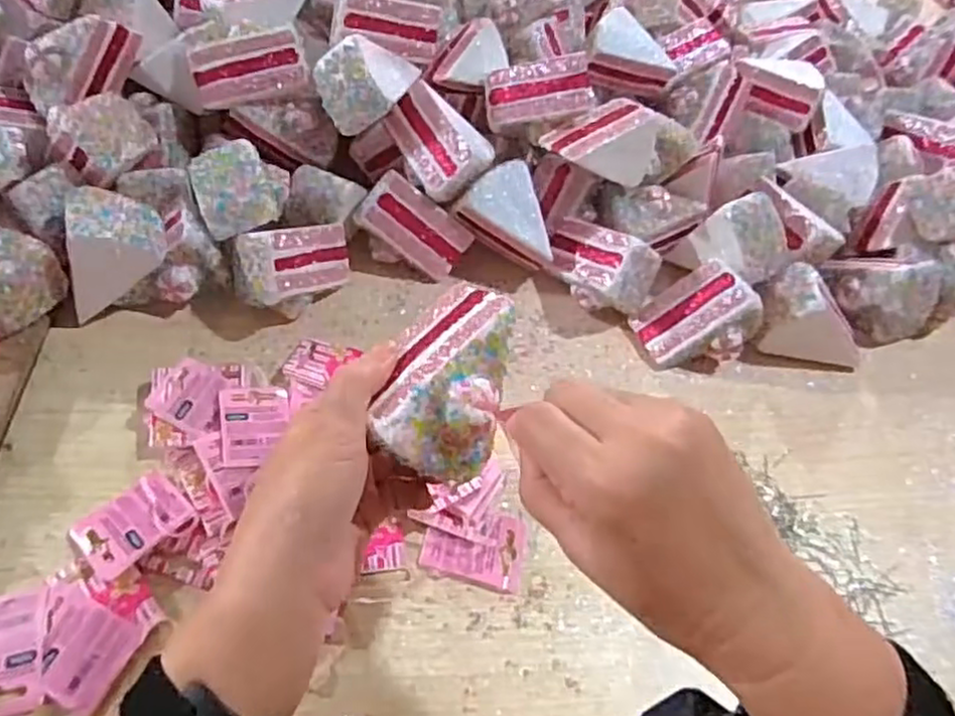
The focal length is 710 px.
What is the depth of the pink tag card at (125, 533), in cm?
41.9
